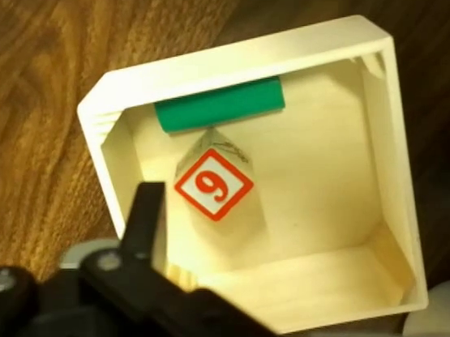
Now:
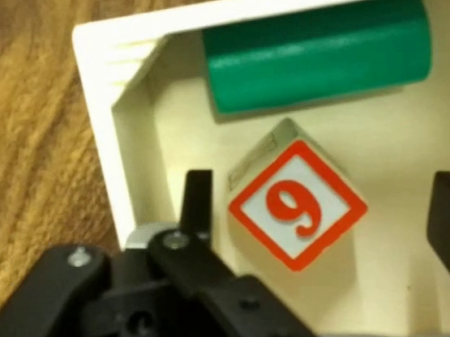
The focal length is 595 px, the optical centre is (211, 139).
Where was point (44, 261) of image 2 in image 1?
on the gripper
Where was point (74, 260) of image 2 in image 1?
on the gripper
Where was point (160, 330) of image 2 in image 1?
on the gripper
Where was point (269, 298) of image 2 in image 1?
on the gripper
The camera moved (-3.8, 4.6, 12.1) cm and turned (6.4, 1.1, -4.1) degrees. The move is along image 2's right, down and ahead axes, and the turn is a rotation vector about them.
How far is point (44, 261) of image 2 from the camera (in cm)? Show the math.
Match in image 1: it moves with the camera, so can't triangulate
Estimated depth ≈ 11.3 cm
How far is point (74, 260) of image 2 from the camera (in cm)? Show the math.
Match in image 1: it moves with the camera, so can't triangulate
Estimated depth ≈ 11.3 cm
